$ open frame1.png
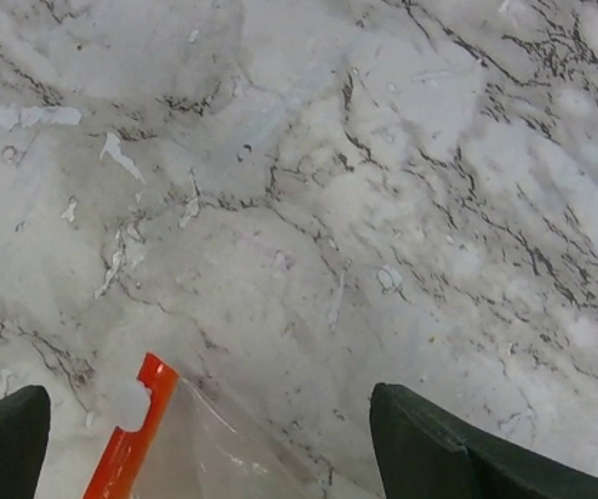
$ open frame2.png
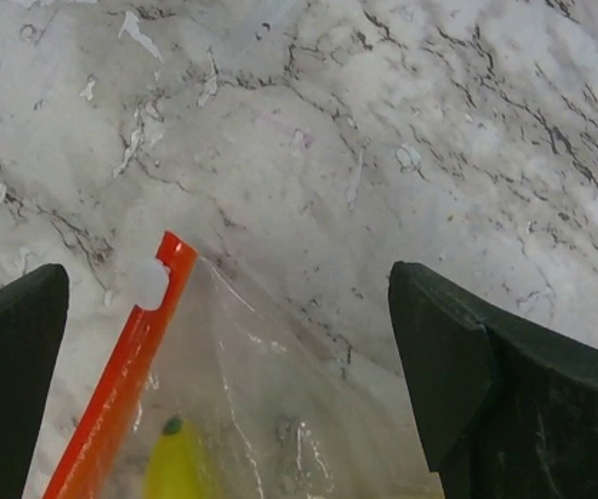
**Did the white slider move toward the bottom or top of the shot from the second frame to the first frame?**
bottom

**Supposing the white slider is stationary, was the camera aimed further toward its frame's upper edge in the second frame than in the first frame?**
no

